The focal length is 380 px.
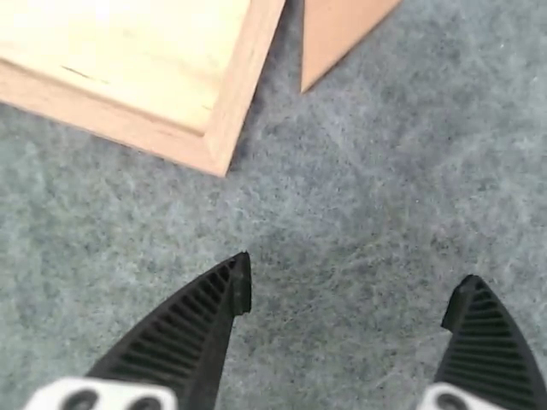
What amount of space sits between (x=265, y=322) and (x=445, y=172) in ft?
0.295

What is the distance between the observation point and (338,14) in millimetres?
133

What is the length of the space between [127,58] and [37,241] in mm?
66

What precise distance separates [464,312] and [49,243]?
0.420 feet

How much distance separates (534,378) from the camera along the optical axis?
3.18 inches

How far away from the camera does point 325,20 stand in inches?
5.23

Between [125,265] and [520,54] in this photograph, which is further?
[520,54]

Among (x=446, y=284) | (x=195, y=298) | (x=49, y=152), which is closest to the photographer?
(x=195, y=298)

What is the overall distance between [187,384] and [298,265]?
0.231 feet

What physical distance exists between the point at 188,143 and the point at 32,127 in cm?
5.0

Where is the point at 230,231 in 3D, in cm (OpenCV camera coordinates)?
(-1.9, 0.9, 13.7)

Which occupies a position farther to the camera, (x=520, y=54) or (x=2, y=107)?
(x=520, y=54)

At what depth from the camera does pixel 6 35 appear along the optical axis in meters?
0.118

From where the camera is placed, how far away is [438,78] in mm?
148

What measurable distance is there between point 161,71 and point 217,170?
0.038 metres

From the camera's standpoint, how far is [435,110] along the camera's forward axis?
149 mm

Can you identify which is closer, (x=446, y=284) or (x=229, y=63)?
(x=229, y=63)

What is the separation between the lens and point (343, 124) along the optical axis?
0.469 ft

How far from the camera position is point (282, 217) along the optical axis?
0.141 metres

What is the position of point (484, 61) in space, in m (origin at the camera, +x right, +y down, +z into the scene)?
(0.079, -0.056, 0.151)

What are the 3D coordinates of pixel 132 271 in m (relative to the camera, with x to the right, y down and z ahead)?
(-0.051, 0.023, 0.132)

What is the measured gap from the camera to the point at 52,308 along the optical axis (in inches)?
5.03

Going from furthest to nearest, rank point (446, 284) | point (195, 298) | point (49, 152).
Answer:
point (446, 284), point (49, 152), point (195, 298)
